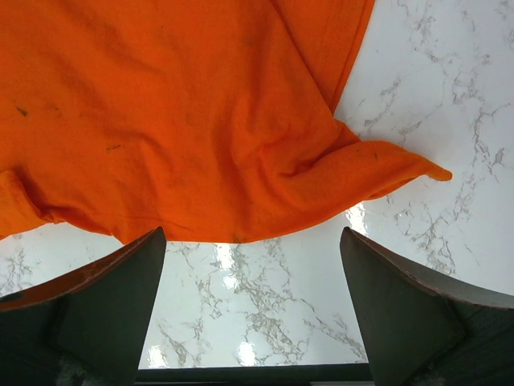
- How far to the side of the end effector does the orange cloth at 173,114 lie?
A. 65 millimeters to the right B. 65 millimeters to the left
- B
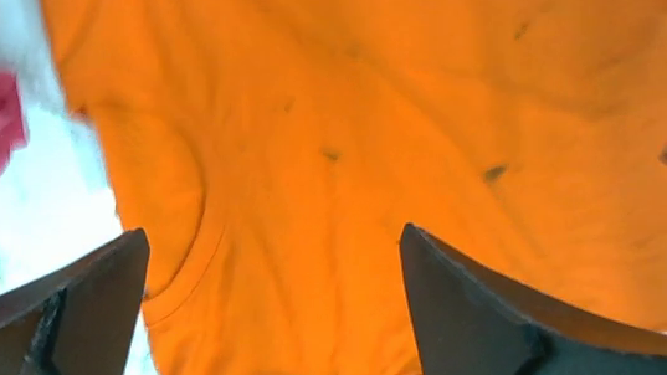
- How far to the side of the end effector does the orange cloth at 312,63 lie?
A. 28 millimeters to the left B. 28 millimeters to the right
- B
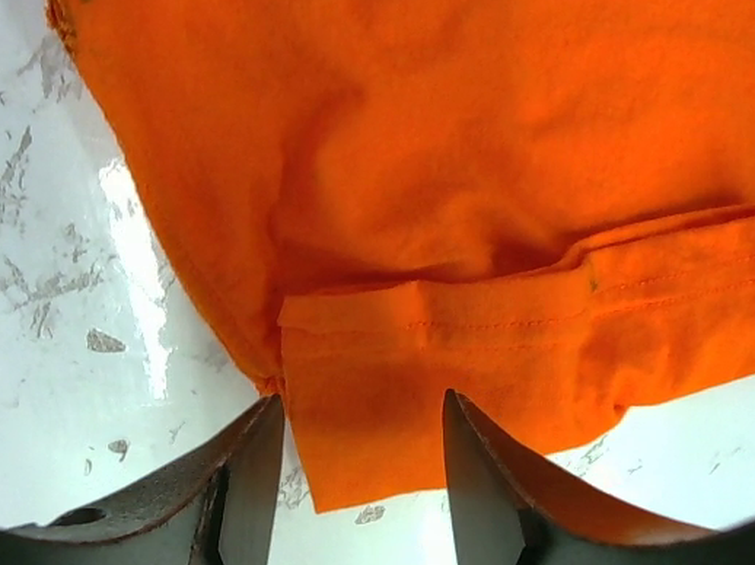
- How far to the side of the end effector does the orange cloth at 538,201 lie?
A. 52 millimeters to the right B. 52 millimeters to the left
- A
